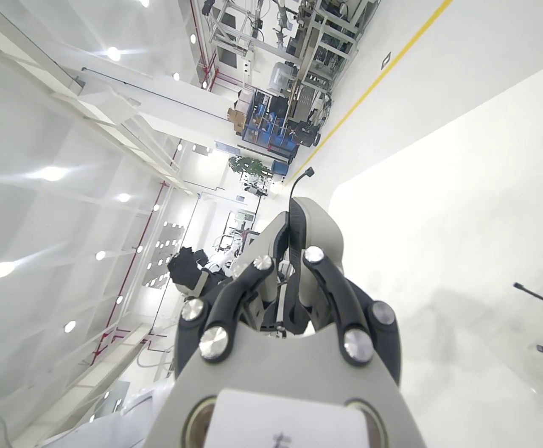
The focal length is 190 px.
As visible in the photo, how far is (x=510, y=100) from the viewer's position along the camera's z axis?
226 millimetres

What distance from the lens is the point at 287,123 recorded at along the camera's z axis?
4.077m

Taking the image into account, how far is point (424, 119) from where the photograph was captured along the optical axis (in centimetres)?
128.3

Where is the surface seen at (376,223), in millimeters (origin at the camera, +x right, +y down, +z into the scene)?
(184, 28, 389)

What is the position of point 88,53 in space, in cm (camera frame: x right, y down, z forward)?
(-378.6, -296.3, 355.2)

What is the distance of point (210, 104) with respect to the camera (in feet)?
15.302

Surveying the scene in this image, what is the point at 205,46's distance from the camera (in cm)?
563.1

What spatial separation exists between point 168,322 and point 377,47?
28.359 feet

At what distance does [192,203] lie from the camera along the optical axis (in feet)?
22.812

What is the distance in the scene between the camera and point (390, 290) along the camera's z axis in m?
0.308

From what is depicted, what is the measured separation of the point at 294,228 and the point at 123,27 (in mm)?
6404

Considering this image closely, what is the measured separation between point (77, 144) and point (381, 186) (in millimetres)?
6090

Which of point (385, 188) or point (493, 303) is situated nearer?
point (493, 303)

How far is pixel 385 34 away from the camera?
85.33 inches

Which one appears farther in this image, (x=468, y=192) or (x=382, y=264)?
(x=382, y=264)

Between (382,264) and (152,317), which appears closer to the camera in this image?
(382,264)

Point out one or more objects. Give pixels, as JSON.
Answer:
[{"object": "black zip tie", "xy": [309, 172]}]

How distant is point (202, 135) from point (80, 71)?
7.936 ft
